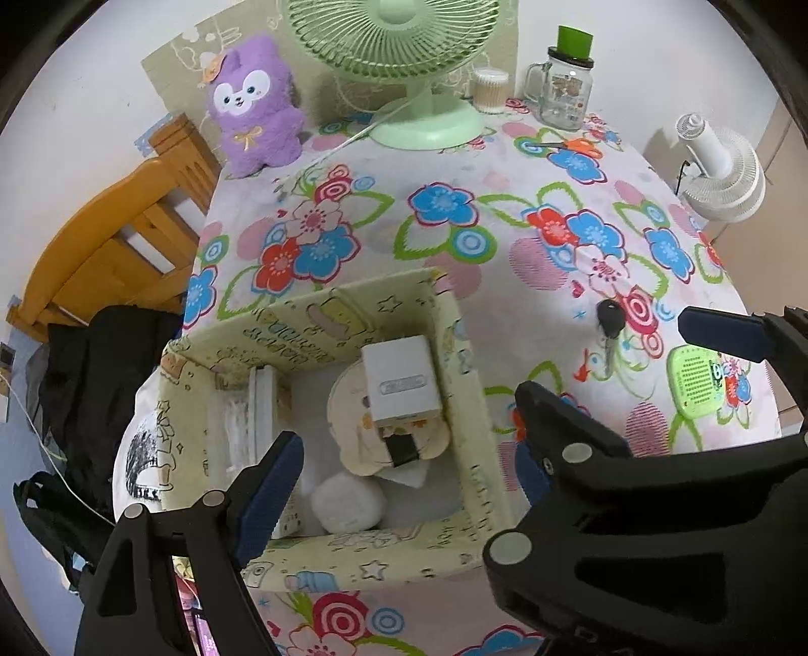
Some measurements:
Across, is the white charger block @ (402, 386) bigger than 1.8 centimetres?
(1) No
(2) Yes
(2)
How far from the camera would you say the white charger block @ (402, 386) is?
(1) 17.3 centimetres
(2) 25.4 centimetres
(1)
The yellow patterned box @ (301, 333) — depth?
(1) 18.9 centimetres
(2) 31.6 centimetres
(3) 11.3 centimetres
(1)
